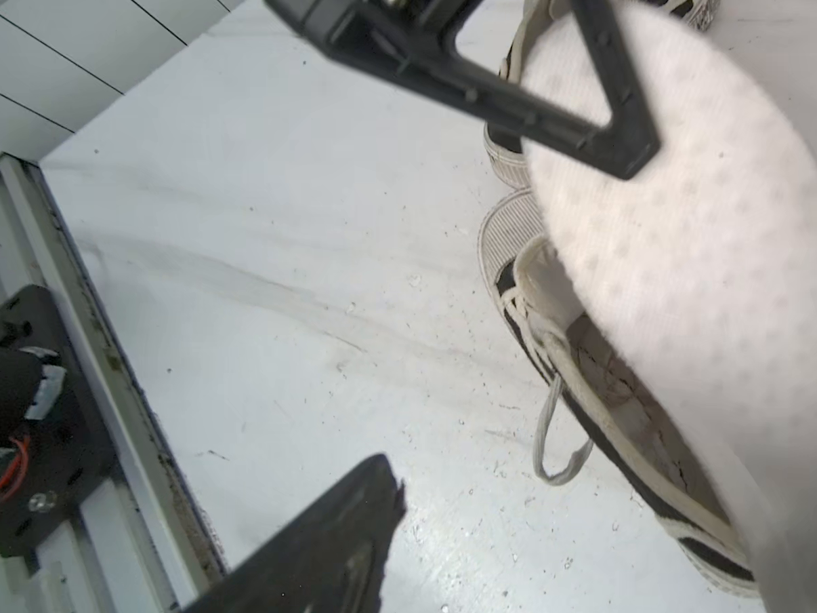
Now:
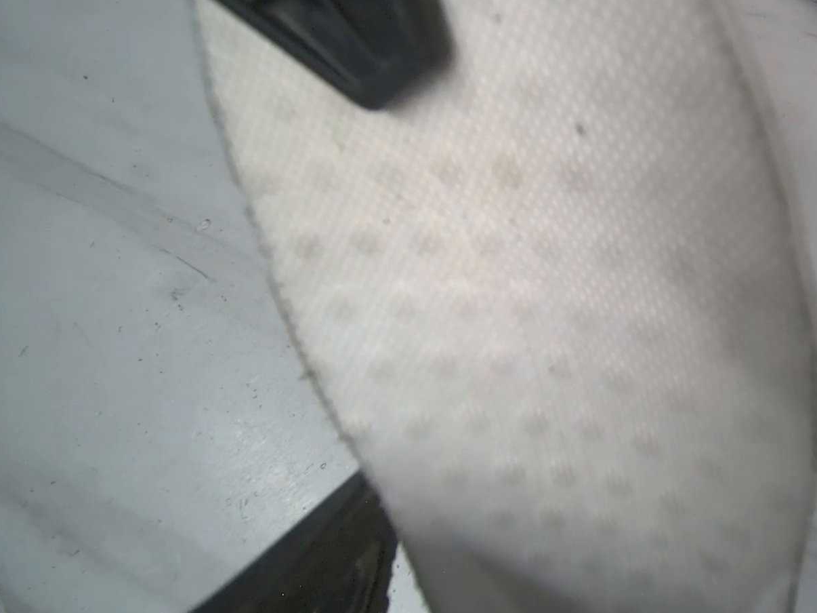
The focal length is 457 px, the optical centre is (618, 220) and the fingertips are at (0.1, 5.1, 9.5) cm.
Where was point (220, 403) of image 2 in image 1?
[386, 449]
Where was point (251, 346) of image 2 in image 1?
[401, 399]
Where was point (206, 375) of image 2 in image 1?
[372, 428]
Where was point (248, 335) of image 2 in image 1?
[397, 391]
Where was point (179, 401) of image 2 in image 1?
[356, 451]
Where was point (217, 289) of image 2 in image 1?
[369, 357]
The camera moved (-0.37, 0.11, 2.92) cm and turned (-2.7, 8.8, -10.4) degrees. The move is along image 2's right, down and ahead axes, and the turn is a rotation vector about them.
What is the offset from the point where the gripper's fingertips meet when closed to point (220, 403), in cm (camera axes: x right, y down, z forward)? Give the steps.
In image 1: (386, 449)
Lens distortion: small, but non-square pixels can throw off triangulation
Depth ≈ 22.5 cm
Right of the camera ≈ -19.7 cm
Down from the camera ≈ 8.4 cm
From the fingertips = (right, down, depth) - fingertips = (-19.7, 8.4, 22.5) - (0.1, 5.1, 9.5) = (-19.8, 3.3, 13.0) cm
Would closing now pinch that exact spot? no
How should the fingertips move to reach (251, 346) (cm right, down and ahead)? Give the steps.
In image 1: (401, 399)
Lens distortion: small, but non-square pixels can throw off triangulation
Depth ≈ 23.7 cm
Right of the camera ≈ -19.1 cm
Down from the camera ≈ 6.1 cm
From the fingertips = (right, down, depth) - fingertips = (-19.1, 6.1, 23.7) - (0.1, 5.1, 9.5) = (-19.2, 1.0, 14.2) cm
Would closing now pinch that exact spot? no
